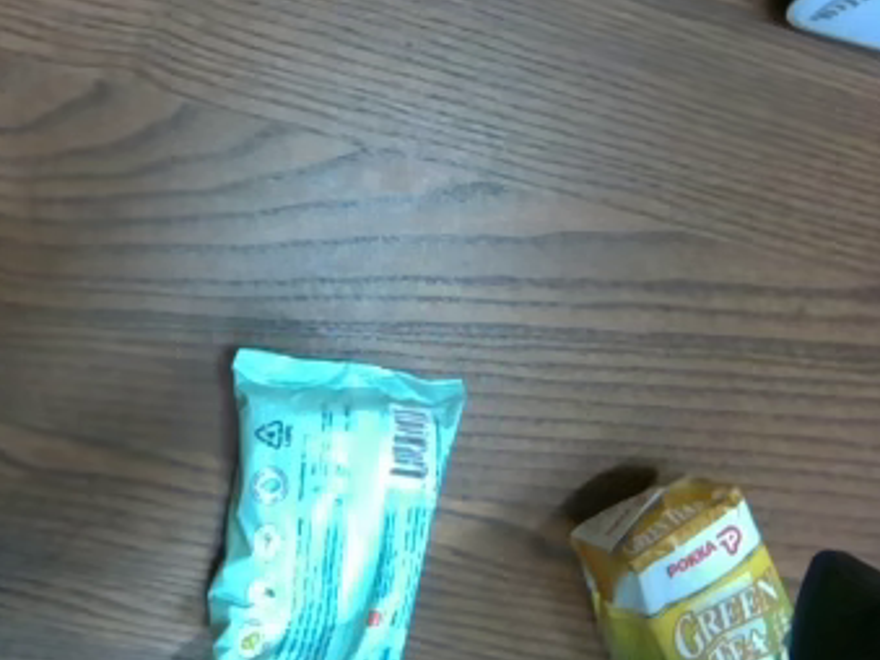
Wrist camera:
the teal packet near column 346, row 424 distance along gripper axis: 16.8cm.
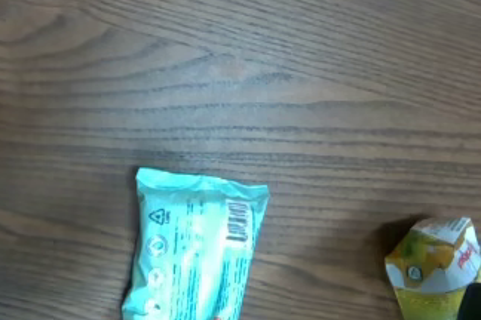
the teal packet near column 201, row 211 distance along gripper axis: 16.8cm.
